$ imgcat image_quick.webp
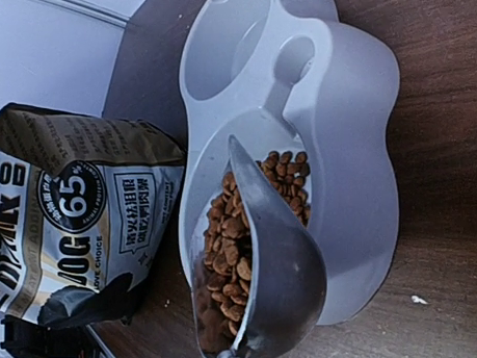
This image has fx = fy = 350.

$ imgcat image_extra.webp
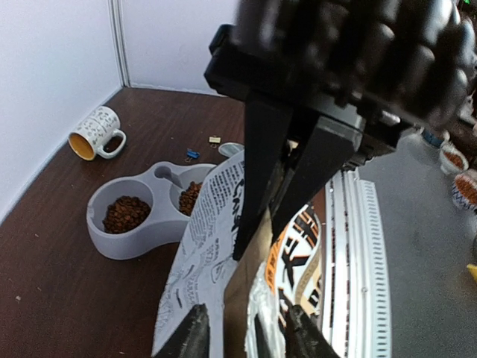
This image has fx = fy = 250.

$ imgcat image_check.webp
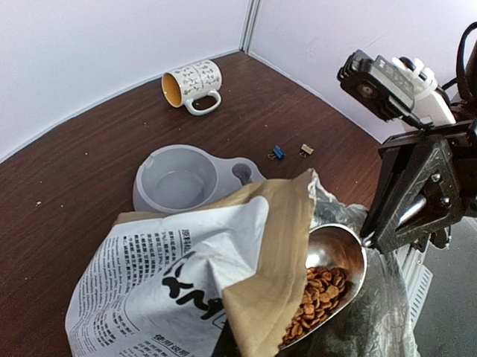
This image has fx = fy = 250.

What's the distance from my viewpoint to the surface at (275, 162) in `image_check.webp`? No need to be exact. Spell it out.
fifty-one centimetres

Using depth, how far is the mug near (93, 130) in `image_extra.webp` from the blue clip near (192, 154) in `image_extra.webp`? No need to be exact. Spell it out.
twenty-five centimetres

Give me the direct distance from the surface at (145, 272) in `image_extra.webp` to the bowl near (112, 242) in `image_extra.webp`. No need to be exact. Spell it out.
seven centimetres

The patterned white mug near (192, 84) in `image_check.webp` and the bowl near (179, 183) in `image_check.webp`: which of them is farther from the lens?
the patterned white mug

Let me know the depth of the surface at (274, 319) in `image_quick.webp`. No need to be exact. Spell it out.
nine centimetres

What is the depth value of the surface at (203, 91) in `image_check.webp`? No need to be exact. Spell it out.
fifty-four centimetres

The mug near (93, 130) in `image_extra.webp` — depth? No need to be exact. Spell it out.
fifty centimetres

